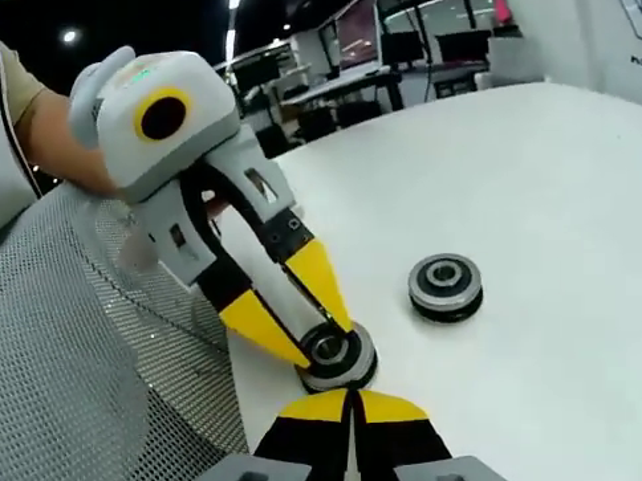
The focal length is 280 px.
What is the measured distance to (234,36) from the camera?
10.667 feet

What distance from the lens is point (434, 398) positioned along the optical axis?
109 mm

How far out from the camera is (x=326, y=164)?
16.39 inches

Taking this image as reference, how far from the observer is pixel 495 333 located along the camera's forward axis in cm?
12.2

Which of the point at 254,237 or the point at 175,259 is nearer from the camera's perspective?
the point at 175,259

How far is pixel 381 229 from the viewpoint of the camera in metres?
0.23

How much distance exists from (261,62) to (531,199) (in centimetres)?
350.6

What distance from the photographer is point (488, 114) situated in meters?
0.42

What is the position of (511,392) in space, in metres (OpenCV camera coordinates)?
(0.086, 0.071, 0.093)

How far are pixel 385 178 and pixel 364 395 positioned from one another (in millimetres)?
263

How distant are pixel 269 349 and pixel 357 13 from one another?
2.708 ft

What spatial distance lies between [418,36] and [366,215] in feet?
8.54

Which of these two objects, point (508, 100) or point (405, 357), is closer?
point (405, 357)

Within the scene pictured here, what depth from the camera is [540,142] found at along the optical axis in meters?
0.28

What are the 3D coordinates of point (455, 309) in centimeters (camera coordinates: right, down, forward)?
(7.0, 3.6, 13.1)

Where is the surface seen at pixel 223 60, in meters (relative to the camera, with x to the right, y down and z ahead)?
(-1.612, -2.807, 3.551)

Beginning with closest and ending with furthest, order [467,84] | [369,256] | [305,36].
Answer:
[369,256] < [467,84] < [305,36]

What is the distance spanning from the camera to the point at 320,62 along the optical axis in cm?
380.2

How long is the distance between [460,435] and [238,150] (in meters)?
0.18

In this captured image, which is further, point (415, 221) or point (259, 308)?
point (415, 221)

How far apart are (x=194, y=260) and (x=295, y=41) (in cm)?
467.2

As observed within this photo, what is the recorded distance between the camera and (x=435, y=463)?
1.86 inches

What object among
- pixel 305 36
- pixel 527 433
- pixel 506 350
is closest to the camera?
pixel 527 433
